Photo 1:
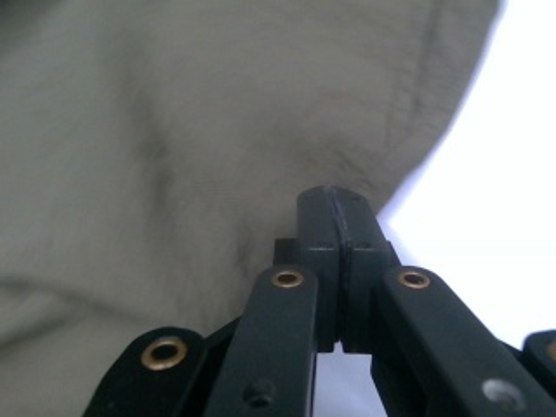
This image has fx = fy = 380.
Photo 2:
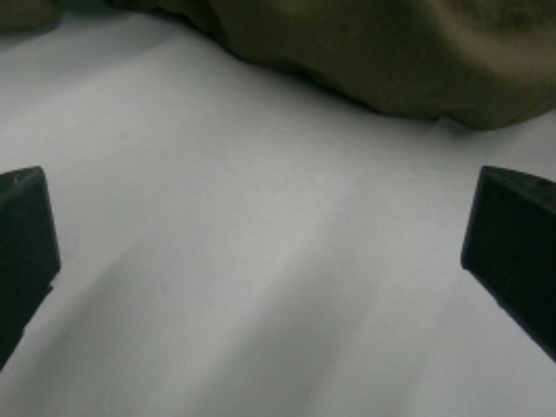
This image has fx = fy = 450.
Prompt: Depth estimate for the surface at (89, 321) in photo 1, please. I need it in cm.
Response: 13cm.

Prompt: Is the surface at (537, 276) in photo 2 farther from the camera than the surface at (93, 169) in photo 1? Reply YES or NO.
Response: NO.

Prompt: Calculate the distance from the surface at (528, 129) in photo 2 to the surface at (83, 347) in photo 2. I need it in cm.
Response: 19cm.

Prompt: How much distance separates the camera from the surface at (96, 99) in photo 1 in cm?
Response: 16cm.

